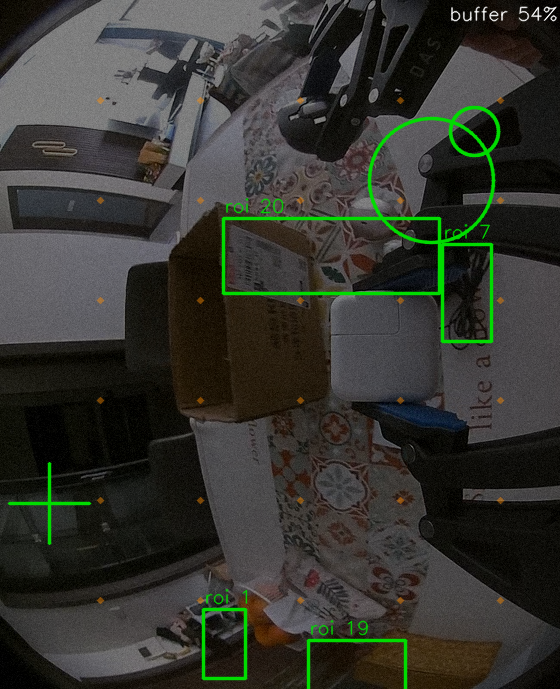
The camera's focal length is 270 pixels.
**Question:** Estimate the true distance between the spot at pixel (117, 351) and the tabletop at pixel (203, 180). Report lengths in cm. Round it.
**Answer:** Around 107 centimeters.

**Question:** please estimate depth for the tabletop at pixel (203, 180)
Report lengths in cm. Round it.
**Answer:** It's 59 centimeters away.

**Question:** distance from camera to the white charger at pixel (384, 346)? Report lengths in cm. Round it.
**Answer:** Approximately 9 centimeters.

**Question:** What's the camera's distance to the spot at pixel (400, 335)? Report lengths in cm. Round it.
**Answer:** 9 centimeters, roughly.

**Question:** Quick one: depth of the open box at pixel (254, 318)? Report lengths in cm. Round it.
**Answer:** About 27 centimeters.

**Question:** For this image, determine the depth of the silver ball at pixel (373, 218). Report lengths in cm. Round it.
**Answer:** About 27 centimeters.

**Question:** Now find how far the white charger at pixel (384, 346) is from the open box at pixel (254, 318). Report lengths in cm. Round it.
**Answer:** 19 centimeters

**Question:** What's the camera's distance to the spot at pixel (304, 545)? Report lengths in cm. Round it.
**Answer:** Estimated at 40 centimeters.

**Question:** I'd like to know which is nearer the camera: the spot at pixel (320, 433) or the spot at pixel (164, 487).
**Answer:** The spot at pixel (320, 433) is closer.

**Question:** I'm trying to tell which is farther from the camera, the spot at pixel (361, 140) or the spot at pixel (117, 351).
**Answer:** I'd go with the spot at pixel (117, 351).

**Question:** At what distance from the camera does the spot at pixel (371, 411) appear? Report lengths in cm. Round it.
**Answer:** About 10 centimeters.

